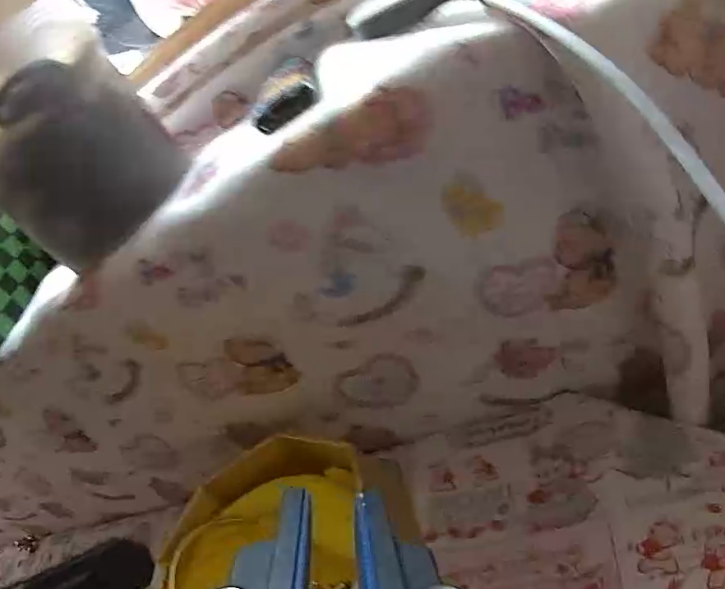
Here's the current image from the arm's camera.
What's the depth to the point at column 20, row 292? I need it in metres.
About 0.263 m.
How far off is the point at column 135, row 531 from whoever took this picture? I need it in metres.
About 0.279 m.
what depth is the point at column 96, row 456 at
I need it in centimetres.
About 25.1 cm.
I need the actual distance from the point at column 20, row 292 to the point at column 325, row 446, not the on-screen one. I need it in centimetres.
About 22.1 cm.
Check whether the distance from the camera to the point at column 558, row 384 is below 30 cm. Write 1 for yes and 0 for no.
1
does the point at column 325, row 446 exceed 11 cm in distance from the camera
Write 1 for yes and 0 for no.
1
